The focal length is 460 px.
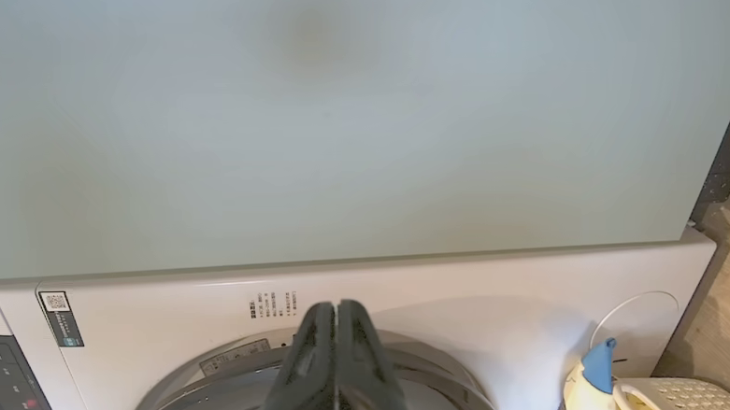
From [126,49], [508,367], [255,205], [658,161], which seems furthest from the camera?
[508,367]

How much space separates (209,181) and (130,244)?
9.0 centimetres

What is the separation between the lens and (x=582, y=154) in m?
0.420

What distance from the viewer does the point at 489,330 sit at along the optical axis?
0.487m

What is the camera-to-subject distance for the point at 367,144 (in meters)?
0.381

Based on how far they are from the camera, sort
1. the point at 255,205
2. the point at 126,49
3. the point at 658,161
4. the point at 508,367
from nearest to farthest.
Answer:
the point at 126,49
the point at 255,205
the point at 658,161
the point at 508,367

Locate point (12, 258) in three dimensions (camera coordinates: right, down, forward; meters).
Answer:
(-0.296, 0.044, 0.360)

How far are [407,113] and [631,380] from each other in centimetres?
37.0

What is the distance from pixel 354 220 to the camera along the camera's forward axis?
1.333 feet

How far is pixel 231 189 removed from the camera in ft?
1.229

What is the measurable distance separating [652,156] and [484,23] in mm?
210

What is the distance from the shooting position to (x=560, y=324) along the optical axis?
0.501m

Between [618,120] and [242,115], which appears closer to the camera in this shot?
[242,115]

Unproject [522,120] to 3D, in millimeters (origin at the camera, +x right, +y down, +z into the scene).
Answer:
(130, -69, 397)

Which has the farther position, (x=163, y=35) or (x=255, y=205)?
(x=255, y=205)

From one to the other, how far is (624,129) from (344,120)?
9.79 inches

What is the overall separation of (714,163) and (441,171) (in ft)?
0.934

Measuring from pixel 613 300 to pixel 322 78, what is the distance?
15.42 inches

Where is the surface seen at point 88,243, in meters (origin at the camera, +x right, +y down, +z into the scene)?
(-0.233, 0.032, 0.369)

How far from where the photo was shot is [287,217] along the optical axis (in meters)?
0.393

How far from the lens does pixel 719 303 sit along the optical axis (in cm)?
52.0

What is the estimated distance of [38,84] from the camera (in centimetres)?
31.9

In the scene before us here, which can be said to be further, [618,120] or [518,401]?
[518,401]
